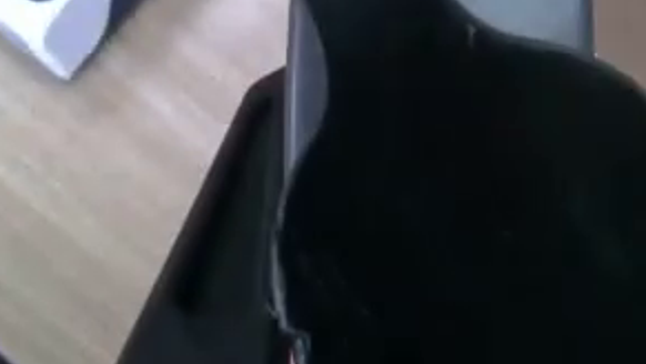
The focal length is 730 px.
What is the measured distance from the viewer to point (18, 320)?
0.308 m

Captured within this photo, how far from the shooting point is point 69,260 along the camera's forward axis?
1.024 feet

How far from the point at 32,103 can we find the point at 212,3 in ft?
0.296

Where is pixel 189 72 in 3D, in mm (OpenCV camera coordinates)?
(-59, -50, 325)

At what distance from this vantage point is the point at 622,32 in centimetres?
33.5

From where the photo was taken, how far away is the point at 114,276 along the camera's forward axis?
31.2 cm

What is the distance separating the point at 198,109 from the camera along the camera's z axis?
1.058 feet

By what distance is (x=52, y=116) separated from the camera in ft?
1.048

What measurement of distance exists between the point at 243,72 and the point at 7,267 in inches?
5.07

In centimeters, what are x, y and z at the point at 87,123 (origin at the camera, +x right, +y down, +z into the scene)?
(-10.2, -2.6, 32.0)

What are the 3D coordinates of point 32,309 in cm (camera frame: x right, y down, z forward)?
(-12.0, 5.2, 30.9)

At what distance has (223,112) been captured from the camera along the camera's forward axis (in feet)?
1.057

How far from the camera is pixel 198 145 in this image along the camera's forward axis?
0.321 m

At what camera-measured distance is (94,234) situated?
314 millimetres
